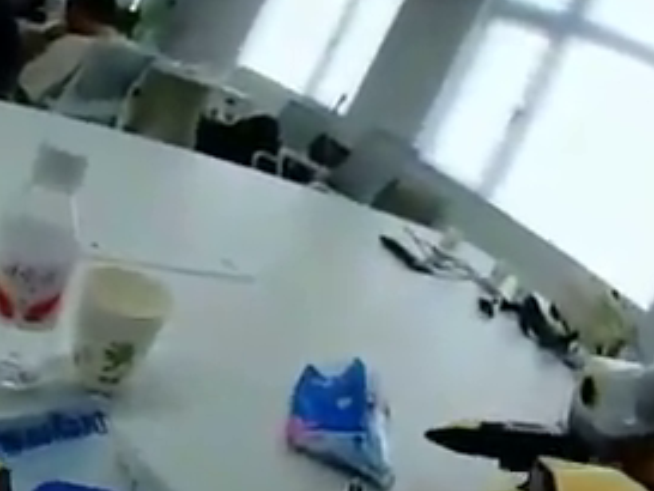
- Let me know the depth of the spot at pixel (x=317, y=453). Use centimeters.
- 41.5 centimeters
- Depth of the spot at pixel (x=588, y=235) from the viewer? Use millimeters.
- 2334 millimeters
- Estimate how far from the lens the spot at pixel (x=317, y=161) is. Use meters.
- 2.921 meters
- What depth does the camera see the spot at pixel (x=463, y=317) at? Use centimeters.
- 104.4 centimeters
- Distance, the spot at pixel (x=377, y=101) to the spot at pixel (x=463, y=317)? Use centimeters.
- 253.6 centimeters
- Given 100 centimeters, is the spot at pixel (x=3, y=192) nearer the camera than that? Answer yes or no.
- Yes
